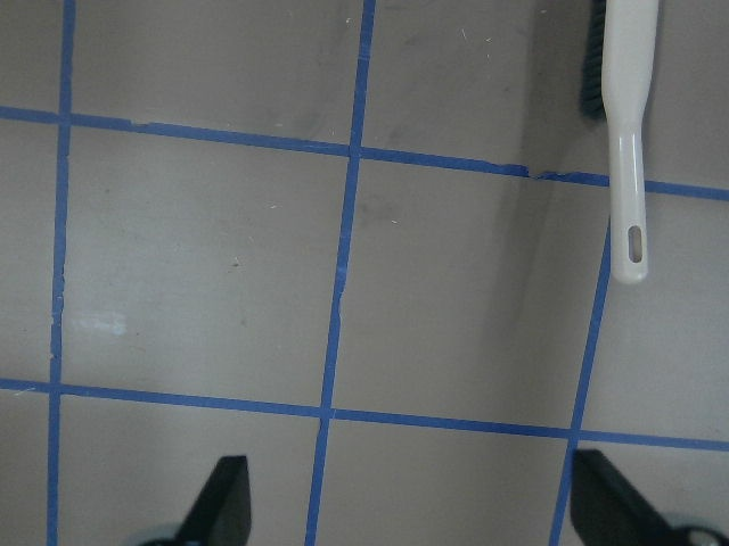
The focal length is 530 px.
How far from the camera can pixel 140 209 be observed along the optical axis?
455mm

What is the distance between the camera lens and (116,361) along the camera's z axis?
47.6 cm

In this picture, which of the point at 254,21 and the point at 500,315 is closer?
the point at 254,21

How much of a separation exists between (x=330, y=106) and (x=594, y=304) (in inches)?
11.63

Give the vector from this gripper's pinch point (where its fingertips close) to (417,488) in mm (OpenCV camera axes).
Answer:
(37, 148, 347)

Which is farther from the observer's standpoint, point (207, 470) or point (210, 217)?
point (207, 470)

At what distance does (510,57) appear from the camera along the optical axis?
1.467 ft

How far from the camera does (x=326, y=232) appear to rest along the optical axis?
18.28 inches

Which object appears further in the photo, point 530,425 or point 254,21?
point 530,425

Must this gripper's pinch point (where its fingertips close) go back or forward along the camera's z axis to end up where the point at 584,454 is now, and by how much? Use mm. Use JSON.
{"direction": "back", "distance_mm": 21}

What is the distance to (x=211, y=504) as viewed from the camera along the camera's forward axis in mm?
119

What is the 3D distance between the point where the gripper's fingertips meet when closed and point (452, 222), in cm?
33.0

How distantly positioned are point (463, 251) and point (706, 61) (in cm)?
26.5

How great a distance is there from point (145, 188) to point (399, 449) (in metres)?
0.33

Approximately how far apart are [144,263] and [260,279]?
102mm

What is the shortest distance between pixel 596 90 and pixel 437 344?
0.26m

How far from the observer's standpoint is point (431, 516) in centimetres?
51.4

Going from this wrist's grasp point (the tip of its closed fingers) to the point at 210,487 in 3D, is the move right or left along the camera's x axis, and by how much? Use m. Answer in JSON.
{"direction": "left", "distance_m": 0.049}

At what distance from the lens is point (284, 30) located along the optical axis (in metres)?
0.44

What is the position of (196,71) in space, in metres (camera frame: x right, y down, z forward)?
(-0.141, -0.169, 0.438)

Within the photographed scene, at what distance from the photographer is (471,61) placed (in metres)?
0.45

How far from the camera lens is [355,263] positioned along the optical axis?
470 millimetres

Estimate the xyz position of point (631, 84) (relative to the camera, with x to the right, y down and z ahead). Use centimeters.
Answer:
(20.2, -14.5, 40.2)

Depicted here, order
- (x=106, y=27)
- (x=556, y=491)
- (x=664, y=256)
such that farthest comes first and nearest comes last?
1. (x=556, y=491)
2. (x=664, y=256)
3. (x=106, y=27)

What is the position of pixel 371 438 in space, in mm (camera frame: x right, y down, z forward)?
(6, 154, 498)

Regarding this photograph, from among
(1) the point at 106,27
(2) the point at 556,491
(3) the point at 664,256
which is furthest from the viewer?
(2) the point at 556,491

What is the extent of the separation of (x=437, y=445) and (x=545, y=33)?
1.245ft
